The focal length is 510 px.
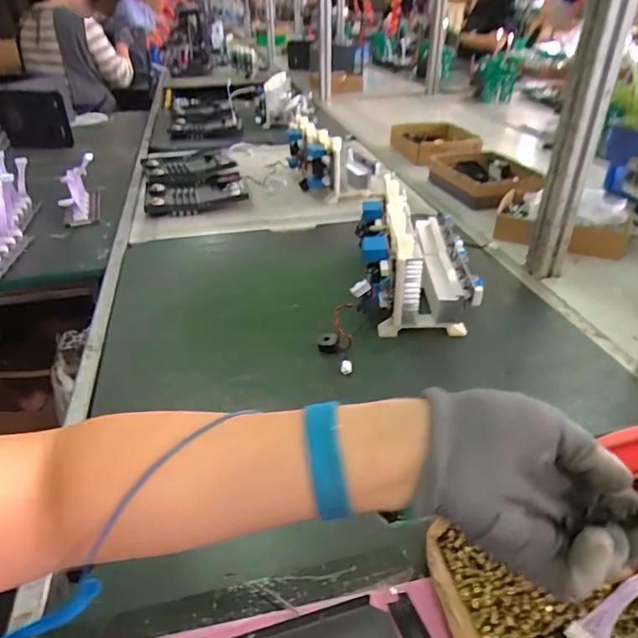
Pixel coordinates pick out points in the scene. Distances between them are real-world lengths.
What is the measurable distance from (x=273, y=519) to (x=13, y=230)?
87.1 centimetres

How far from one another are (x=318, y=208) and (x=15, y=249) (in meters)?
0.558

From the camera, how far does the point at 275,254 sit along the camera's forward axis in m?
0.877

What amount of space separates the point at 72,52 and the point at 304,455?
256.7 centimetres

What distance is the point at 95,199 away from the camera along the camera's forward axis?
1.107 m

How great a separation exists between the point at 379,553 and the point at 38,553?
9.58 inches

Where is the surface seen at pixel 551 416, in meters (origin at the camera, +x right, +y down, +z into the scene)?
(0.121, 0.051, 0.263)

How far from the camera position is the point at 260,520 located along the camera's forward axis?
0.282 m

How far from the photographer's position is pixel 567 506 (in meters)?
0.283

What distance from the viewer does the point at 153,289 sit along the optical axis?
30.54 inches

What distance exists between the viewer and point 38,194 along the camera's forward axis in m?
1.204

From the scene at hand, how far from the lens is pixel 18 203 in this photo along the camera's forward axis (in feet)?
3.340

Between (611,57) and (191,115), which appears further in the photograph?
(191,115)

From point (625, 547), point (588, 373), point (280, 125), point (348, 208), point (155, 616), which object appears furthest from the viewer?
point (280, 125)

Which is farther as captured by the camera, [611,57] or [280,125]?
[280,125]

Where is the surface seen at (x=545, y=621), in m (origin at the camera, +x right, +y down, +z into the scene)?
(0.148, 0.198, 0.331)

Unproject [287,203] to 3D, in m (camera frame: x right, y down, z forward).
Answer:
(-0.067, -0.246, 1.075)

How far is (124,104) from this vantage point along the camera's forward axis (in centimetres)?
257.8

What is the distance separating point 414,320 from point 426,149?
690 millimetres

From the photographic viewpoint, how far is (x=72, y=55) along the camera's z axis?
2208 mm

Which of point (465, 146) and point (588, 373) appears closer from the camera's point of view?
point (588, 373)

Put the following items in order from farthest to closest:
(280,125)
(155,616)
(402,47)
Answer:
(402,47) > (280,125) > (155,616)

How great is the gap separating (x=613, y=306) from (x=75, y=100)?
2.496m
